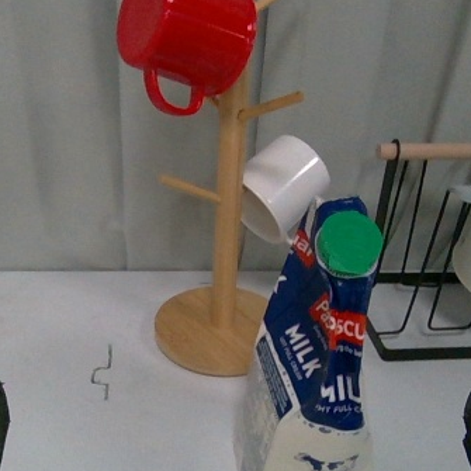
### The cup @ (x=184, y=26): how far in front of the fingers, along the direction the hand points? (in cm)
Approx. 28.6 cm.

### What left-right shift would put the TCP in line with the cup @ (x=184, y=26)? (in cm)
It comes to 0.2 cm left.

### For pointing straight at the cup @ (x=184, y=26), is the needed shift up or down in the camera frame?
Up from the camera's view.

